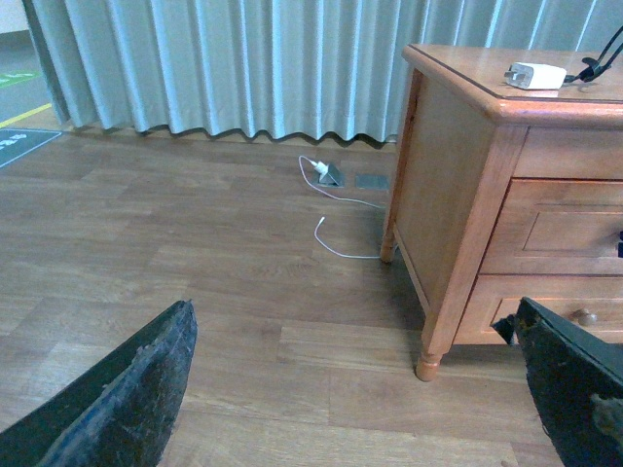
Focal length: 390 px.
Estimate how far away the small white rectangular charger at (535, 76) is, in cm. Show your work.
Physical span ≈ 6.4 cm
Edges: (505, 72), (563, 81)
Apparent span = √((563 − 505)² + (81 − 72)²) = 59 px
Depth = focal length × physical span / apparent span = 390 × 6.4 / 59 = 42.3 cm
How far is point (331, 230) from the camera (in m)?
1.143
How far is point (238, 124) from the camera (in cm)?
171.3
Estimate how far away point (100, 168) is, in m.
1.422
